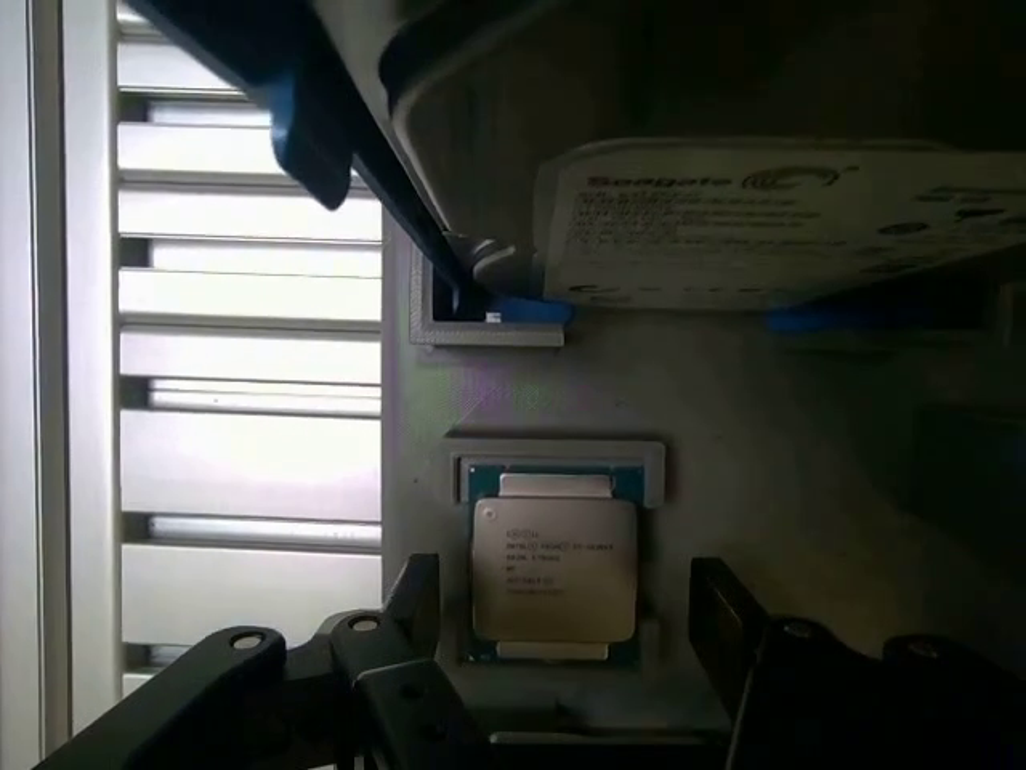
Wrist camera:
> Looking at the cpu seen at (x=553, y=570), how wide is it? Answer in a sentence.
The cpu seen at (x=553, y=570) has a width of 0.042 m.
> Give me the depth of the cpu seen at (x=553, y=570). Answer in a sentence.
From where the picture was taken, the cpu seen at (x=553, y=570) is about 0.160 m away.
